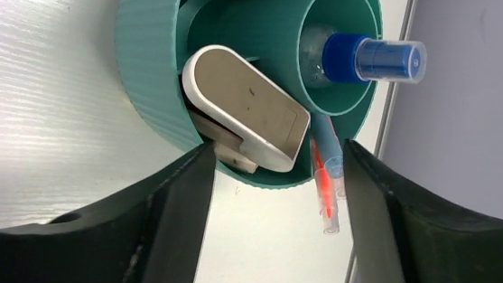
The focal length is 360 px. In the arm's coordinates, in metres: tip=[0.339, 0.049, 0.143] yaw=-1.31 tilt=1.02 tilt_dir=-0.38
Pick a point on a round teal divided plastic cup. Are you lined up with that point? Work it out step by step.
Round teal divided plastic cup: pixel (262, 25)
Where the gripper would land, going straight down: (271, 147)
Gap right in the image ~ 0.012 m, ignoring height (the point only appears left of the landing spot because of the viewpoint)
Gap up in the image ~ 0.053 m
Image right, in the arm's axes = (cos(yaw), sin(yaw)) = (cos(-1.31), sin(-1.31)) = (0.258, -0.966)
Image up, in the arm's axes = (-sin(yaw), cos(yaw)) = (0.966, 0.258)
Move = gap right * image right + gap up * image up = 0.012 * (0.258, -0.966) + 0.053 * (0.966, 0.258) = (0.054, 0.002) m
Goal = tip + move = (0.339, 0.049) + (0.054, 0.002) = (0.393, 0.051) m
Distance to move = sqrt(0.054**2 + 0.002**2) = 0.054 m
Lined up (within 0.02 m)? 0.054 >= 0.02, so no
